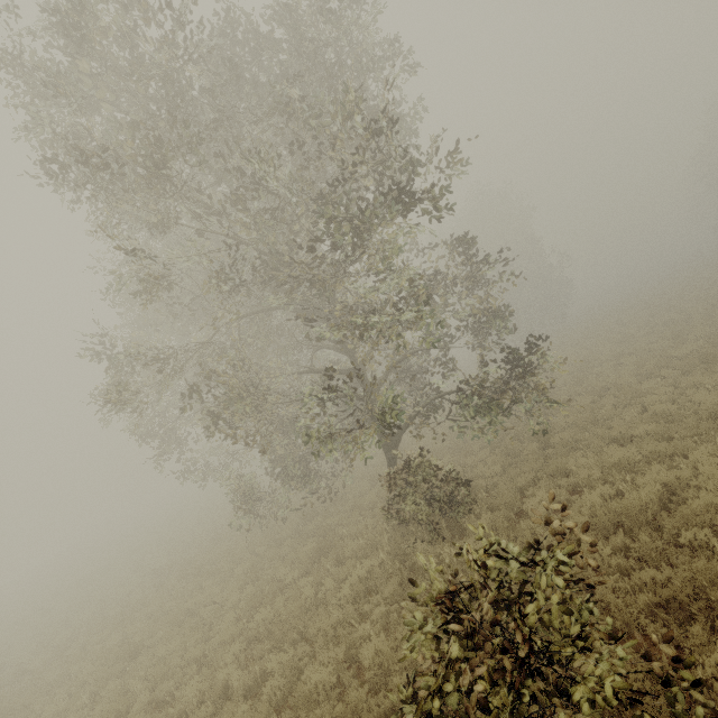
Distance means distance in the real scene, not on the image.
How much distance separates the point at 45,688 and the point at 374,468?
14466 mm

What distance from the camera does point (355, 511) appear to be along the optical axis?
13.9m

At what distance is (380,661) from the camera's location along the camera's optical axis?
6453 millimetres

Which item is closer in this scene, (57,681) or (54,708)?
(54,708)

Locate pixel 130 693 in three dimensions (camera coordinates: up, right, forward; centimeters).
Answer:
(-877, -598, 940)

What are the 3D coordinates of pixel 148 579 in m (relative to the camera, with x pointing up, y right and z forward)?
(-10.81, -10.32, 17.61)

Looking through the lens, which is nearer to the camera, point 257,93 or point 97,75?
point 97,75

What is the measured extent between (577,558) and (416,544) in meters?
6.57

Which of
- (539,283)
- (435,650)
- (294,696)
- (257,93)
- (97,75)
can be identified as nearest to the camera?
(435,650)

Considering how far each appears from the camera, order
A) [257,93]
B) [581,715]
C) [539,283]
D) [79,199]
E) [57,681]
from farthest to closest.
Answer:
[539,283], [57,681], [257,93], [79,199], [581,715]

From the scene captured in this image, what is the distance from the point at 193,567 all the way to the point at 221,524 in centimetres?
752

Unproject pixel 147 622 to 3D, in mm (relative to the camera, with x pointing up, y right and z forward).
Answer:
(-9675, -7777, 13203)

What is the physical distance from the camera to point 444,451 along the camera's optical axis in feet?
53.4

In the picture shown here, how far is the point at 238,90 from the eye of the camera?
1009 centimetres

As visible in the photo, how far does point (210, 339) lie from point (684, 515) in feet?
43.8

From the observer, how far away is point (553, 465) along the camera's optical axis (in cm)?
1015

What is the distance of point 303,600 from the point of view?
965cm

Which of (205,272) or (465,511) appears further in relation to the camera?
(205,272)
